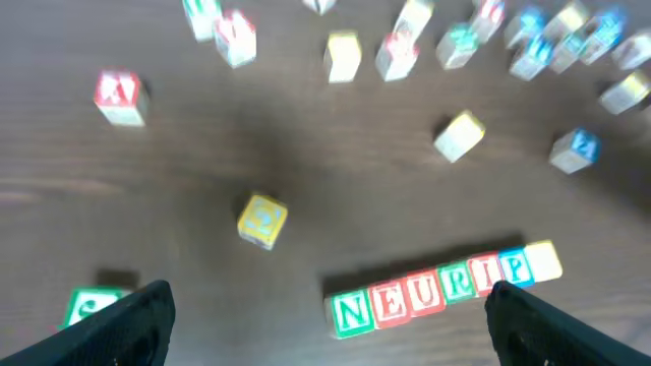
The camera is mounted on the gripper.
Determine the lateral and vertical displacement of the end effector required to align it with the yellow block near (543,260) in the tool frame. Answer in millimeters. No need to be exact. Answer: 192 mm to the right and 117 mm down
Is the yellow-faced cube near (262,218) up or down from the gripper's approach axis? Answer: Down
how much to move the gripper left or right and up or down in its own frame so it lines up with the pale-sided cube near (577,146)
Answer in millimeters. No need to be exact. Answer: 266 mm to the right and 46 mm down
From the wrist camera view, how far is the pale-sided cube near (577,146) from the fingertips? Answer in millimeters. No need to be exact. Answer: 375 mm
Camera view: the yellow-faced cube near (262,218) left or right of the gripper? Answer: Left
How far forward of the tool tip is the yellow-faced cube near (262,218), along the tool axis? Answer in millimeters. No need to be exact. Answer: 147 mm
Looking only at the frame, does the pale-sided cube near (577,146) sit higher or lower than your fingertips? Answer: Higher
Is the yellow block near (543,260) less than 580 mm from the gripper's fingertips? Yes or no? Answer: Yes
